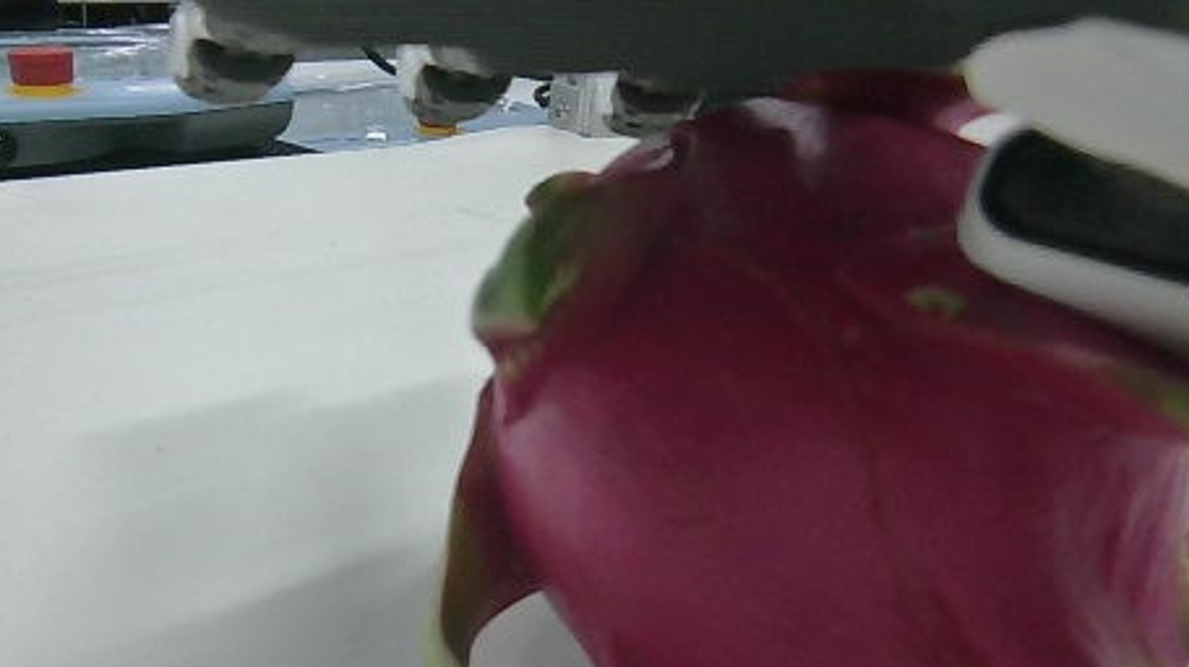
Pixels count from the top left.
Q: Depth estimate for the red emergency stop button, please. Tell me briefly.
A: Around 21.6 inches.
